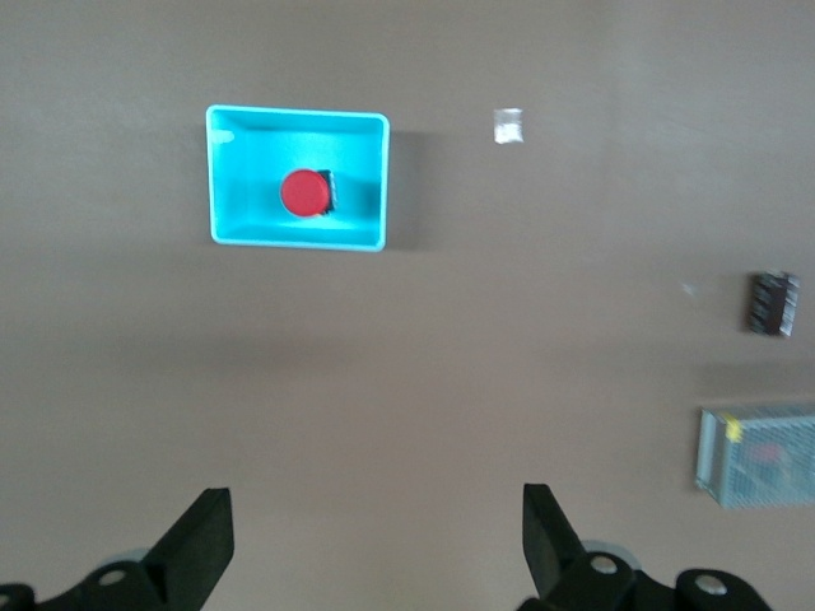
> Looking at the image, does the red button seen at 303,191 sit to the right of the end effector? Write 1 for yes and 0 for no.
0
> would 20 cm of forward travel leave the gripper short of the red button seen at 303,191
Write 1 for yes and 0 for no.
1
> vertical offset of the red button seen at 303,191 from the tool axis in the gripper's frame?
up 13.7 cm
